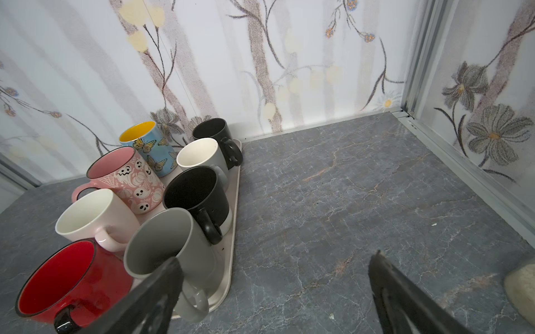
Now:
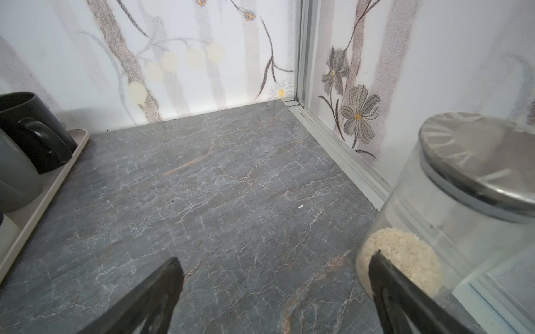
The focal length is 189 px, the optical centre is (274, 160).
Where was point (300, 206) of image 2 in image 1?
[434, 224]
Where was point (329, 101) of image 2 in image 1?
[451, 115]
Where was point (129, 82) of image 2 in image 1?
[266, 103]
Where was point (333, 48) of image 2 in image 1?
[465, 63]
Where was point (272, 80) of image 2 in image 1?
[381, 92]
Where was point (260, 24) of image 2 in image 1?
[378, 43]
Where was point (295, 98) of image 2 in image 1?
[403, 109]
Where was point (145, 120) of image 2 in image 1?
[271, 131]
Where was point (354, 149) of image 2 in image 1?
[482, 168]
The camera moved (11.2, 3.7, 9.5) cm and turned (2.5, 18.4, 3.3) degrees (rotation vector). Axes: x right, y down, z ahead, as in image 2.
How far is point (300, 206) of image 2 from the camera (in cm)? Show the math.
Same point in image 1: (434, 224)
Lens distortion: small
With the camera's turn undone = (434, 224) rotated by (-2.5, -18.4, -3.3) degrees = (354, 215)
Parallax in x = 354 - 300 = 54 px
Pixels from centre = 354 - 274 = 80 px
Depth = (focal length * move right - pixels from centre * move ahead) / parallax = (189 * 11.2 - 80 * 9.5) / 54 = (2116.8 - 760) / 54 = 1356.8 / 54 = 25.1 cm
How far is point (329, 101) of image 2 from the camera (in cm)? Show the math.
Same point in image 1: (451, 115)
Lens distortion: small
With the camera's turn undone = (451, 115) rotated by (-2.5, -18.4, -3.3) degrees = (358, 125)
Parallax in x = 358 - 329 = 29 px
Pixels from centre = 358 - 274 = 84 px
Depth = (focal length * move right - pixels from centre * move ahead) / parallax = (189 * 11.2 - 84 * 9.5) / 29 = (2116.8 - 798) / 29 = 1318.8 / 29 = 45.5 cm
